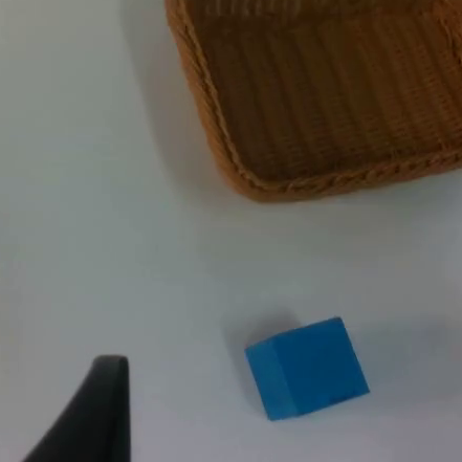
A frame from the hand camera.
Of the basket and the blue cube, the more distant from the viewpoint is the basket.
